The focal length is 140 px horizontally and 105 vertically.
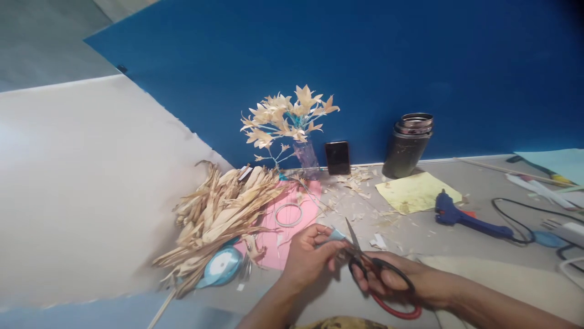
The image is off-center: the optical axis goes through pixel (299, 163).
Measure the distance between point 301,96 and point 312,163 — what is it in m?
0.267

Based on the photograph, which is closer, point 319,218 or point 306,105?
point 306,105

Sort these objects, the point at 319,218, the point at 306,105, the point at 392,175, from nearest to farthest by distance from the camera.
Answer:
the point at 306,105, the point at 319,218, the point at 392,175

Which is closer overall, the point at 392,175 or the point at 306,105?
the point at 306,105

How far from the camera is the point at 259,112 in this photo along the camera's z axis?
28.2 centimetres

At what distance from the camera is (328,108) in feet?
1.055

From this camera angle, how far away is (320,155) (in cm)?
49.8

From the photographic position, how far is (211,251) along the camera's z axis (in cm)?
37.3

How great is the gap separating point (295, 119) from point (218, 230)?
0.398m

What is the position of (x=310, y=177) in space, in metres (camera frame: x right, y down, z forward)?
(0.041, 0.071, 0.547)

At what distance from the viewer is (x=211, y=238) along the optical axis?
0.338 metres

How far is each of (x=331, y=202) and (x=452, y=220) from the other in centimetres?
26.9

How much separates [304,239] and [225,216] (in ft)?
0.847

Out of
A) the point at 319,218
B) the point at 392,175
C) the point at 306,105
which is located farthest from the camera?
the point at 392,175

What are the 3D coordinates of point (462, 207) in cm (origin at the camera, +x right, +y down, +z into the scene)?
(40.1, 14.6, 35.6)

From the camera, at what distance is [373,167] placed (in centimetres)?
52.8

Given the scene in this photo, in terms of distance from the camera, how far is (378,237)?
33.7 centimetres

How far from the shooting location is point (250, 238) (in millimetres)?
385

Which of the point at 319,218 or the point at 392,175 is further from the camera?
the point at 392,175

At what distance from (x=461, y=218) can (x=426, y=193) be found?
98mm

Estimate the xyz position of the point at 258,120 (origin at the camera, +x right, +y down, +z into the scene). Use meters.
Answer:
(-0.101, -0.139, 0.346)

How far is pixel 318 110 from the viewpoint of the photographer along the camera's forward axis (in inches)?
13.91

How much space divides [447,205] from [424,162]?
0.214 m
